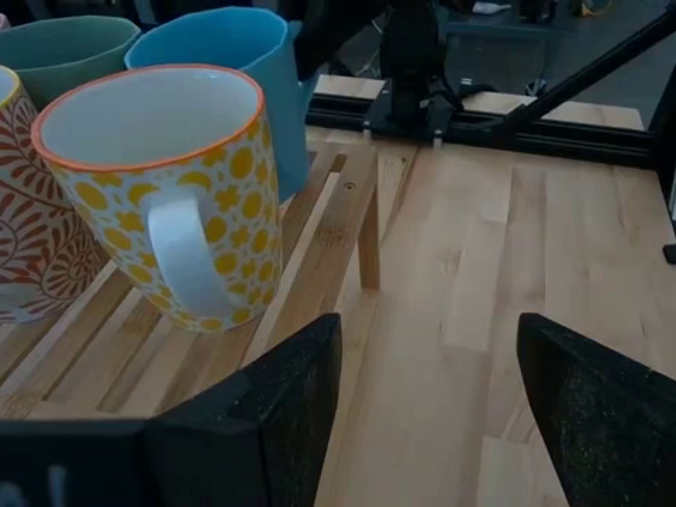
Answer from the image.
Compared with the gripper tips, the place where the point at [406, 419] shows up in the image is lower.
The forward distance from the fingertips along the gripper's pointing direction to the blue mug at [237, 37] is 21 cm.
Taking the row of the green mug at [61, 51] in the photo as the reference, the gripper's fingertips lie below it.
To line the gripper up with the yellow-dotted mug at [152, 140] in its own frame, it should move 12 cm left and 4 cm up.
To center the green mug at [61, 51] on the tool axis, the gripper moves 22 cm left and 8 cm up.
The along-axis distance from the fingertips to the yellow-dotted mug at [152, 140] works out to 11 cm.
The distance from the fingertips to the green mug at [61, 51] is 31 cm.
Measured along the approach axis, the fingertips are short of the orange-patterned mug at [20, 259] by 9 cm.
